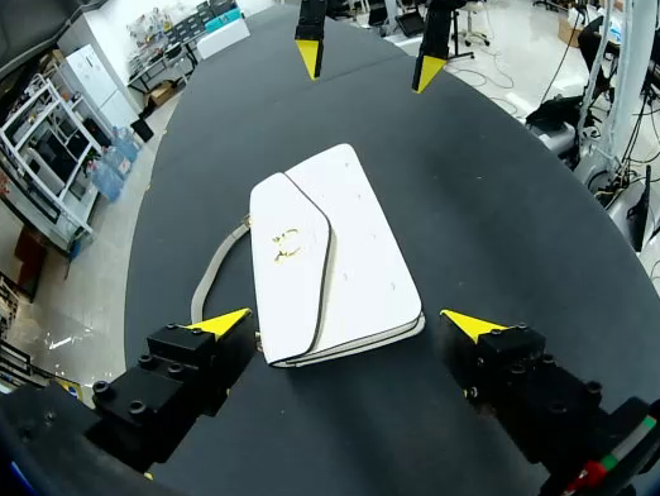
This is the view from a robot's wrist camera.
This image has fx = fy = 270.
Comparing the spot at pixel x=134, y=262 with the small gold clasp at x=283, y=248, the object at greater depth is the spot at pixel x=134, y=262.
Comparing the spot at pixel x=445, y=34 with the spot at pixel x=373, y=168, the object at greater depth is the spot at pixel x=373, y=168.
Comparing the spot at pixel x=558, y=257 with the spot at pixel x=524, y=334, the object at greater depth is the spot at pixel x=558, y=257.
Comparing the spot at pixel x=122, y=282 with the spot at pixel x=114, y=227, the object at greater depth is the spot at pixel x=114, y=227.
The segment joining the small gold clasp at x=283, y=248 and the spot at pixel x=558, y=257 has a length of 0.282 m.
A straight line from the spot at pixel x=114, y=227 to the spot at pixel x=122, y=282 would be 0.877 m long.
